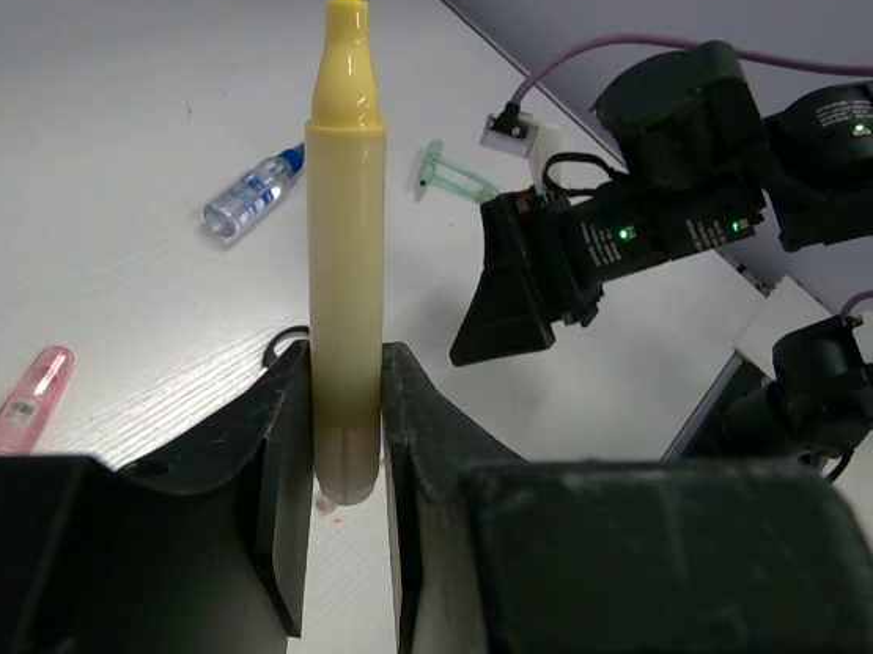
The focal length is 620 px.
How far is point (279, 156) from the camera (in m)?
0.54
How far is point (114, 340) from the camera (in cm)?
41.5
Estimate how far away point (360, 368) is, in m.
0.12
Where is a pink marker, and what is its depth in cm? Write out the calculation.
Position in the image: (11, 434)
Edge pixels: (10, 395), (46, 418)
Size in the image = sqrt((46 - 10)**2 + (418 - 395)**2) = 43 px
Physical size ~ 2.5 cm
Distance = focal length * physical size / size in the image = 620 * 2.5 / 43 = 36.0 cm
